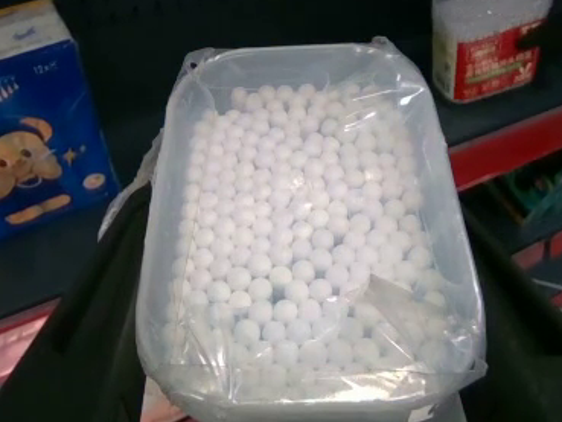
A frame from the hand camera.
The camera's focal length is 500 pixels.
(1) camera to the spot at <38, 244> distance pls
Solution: 344 millimeters
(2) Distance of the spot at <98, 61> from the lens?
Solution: 490 millimeters
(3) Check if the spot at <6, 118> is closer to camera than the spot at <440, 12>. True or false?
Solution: true
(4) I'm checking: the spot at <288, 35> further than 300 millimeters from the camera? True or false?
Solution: true
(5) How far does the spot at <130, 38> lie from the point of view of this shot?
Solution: 505 millimeters
